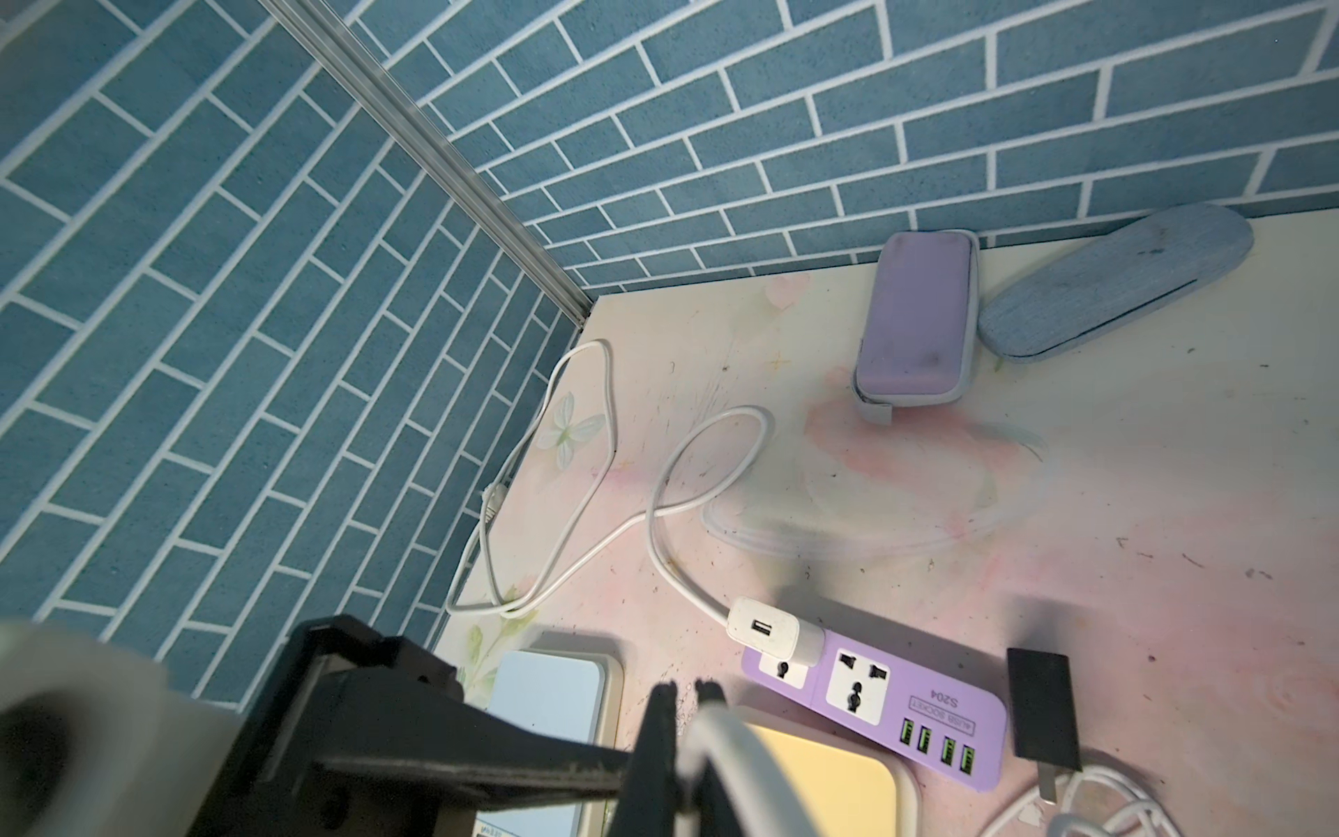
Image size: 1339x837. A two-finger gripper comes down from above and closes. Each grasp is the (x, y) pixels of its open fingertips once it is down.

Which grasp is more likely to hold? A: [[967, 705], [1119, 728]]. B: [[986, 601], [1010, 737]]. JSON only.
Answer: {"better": "A", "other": "finger_hits_object"}

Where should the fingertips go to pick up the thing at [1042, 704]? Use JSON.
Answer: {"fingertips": [[985, 698], [1094, 722]]}

